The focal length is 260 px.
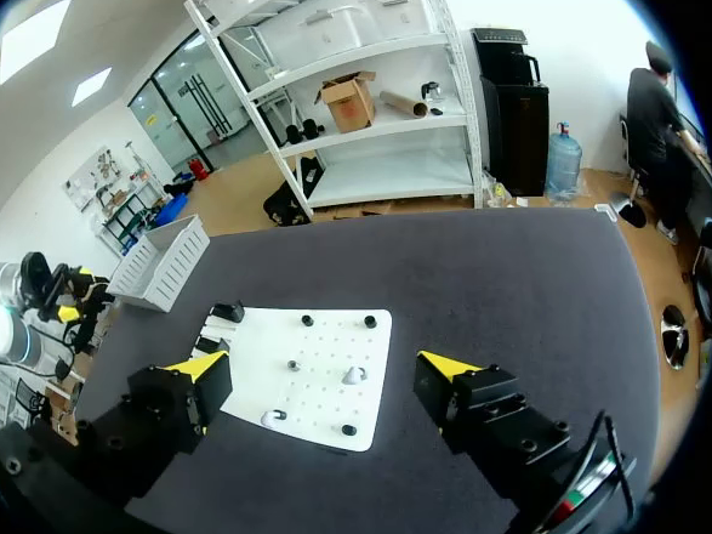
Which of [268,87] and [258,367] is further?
[268,87]

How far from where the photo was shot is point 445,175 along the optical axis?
1435mm

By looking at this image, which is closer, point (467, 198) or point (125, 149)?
point (467, 198)

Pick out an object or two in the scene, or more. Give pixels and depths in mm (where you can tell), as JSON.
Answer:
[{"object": "board", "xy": [311, 373], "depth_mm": 270}, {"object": "box", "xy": [161, 261]}]

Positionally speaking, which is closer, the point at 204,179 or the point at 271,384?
the point at 271,384

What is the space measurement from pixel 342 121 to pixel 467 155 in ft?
2.958

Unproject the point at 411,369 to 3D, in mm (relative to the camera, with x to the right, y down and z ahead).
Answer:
(59, 105, 247)

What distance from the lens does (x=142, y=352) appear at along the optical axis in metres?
0.375

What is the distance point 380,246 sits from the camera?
374mm

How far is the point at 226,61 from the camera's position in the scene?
0.918 meters

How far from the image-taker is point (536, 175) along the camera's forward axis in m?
1.176

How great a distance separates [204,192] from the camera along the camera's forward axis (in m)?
3.230

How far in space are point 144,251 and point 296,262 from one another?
60.4 centimetres

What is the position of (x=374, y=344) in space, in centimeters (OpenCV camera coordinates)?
(2.1, 8.5, 27.4)

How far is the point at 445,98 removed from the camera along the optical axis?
4.008ft

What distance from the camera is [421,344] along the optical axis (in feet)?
0.859

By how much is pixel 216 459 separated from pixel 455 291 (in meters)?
0.363

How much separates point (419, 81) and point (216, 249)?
1.535m
